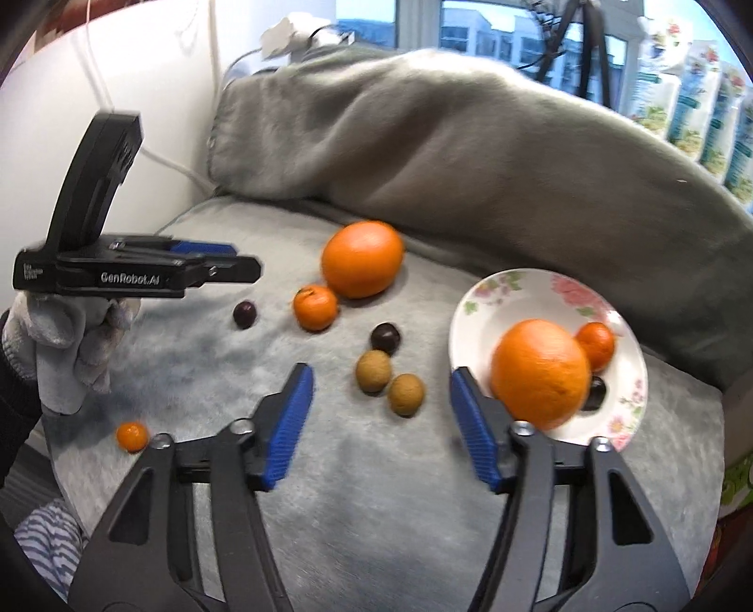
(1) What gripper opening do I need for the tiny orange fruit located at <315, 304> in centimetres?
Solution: 3.6 centimeters
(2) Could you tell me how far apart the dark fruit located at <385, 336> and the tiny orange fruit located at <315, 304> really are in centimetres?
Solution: 6.0 centimeters
